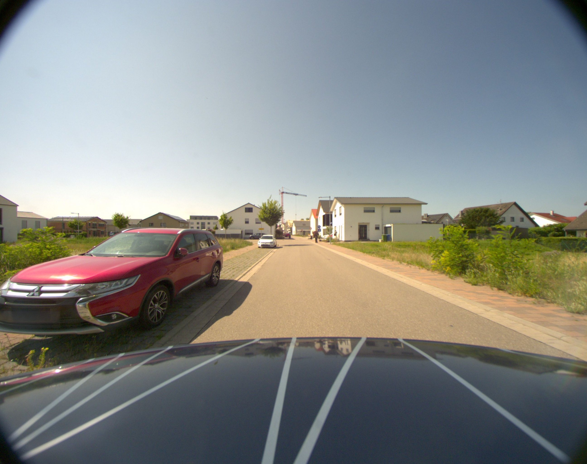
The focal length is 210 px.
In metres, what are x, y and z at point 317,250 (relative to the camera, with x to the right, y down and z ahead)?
(2.21, 1.53, 19.70)

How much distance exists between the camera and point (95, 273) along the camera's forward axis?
3099 mm

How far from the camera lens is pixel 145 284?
319 centimetres

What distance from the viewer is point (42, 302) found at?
7.88 ft

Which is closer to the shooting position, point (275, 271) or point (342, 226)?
point (275, 271)

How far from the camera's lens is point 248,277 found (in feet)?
26.8

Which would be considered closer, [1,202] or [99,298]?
[99,298]

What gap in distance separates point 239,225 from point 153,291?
5048 cm

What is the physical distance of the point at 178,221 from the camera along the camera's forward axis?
7786 centimetres

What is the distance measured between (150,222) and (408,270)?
89532 millimetres

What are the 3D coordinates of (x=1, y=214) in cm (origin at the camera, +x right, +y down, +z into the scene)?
(-4300, -292, 3028)

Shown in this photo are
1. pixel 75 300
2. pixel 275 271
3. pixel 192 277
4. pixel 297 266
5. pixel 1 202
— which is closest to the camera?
pixel 75 300

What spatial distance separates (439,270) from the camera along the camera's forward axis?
7.36 meters

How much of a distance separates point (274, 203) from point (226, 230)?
2459cm

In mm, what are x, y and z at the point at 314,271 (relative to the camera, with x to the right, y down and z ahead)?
(873, 1636, 9062)

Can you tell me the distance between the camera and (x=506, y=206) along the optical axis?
55528 millimetres

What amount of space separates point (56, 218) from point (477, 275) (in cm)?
11149

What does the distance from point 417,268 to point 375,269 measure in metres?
1.88

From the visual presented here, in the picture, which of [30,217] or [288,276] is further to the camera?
[30,217]

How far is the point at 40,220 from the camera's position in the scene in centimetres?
5711

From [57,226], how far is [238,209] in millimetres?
70884

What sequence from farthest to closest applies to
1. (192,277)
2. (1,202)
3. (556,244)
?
(1,202) > (556,244) > (192,277)

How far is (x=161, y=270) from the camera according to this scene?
3.65 metres
